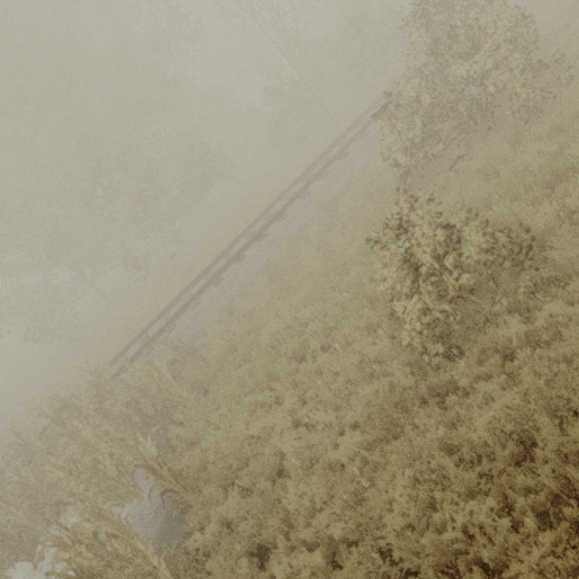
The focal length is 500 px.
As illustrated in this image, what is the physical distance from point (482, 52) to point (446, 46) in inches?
35.2

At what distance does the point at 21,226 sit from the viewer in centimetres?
2346

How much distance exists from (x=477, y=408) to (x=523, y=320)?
1733mm

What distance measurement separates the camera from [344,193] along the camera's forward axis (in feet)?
51.0

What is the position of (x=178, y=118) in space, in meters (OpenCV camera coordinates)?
(-6.12, -9.47, 27.42)

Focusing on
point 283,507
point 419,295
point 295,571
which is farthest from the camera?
point 283,507

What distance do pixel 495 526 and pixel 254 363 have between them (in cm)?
687

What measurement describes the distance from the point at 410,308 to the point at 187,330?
9.78 m

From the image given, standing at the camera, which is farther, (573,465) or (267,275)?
(267,275)

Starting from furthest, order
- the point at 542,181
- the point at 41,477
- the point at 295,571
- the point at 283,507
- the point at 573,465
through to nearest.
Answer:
the point at 41,477, the point at 542,181, the point at 283,507, the point at 295,571, the point at 573,465

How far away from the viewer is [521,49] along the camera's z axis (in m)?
10.8

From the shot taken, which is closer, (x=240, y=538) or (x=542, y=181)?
(x=240, y=538)

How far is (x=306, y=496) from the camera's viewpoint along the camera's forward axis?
6.98 metres

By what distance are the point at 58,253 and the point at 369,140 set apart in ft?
51.6

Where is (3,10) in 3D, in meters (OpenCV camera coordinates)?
(-10.85, -10.65, 18.88)

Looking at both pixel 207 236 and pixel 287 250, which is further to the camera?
pixel 207 236

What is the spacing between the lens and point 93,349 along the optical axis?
2311 centimetres

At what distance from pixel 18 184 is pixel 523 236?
2409 cm

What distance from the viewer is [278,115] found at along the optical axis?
25458 millimetres

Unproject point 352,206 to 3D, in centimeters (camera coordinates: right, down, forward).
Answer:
(180, -240, 1419)

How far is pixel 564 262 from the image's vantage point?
6903 millimetres

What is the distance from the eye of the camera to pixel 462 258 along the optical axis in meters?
6.88

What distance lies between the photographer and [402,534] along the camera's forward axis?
600 cm
